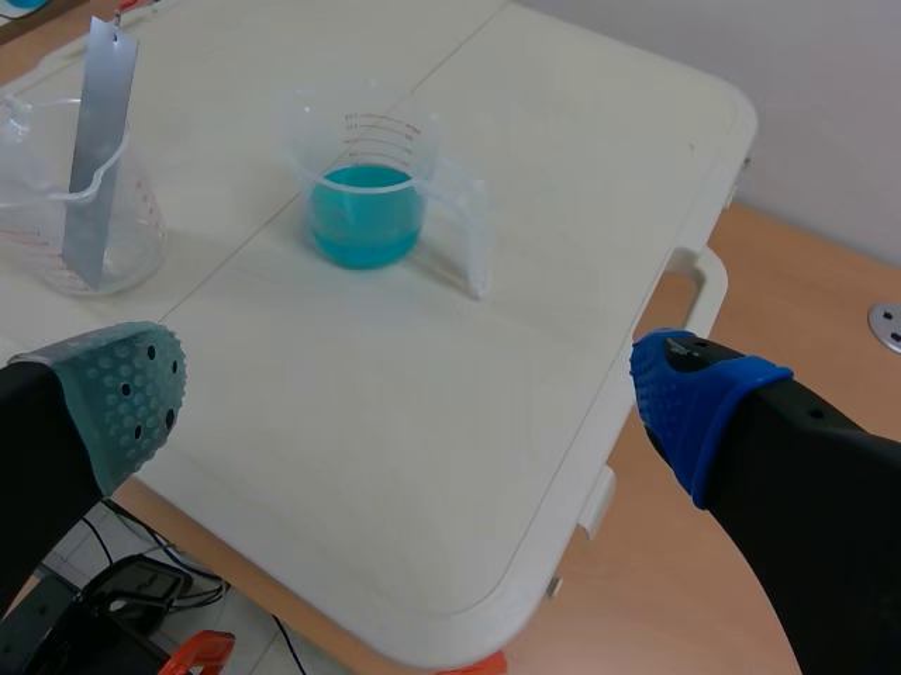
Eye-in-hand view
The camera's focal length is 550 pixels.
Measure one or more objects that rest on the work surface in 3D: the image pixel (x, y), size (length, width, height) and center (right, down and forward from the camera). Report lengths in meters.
clear plastic measuring cup: [366, 159], [0.132, 0.087, 0.082], [-0.035, -0.096, 0.358] m

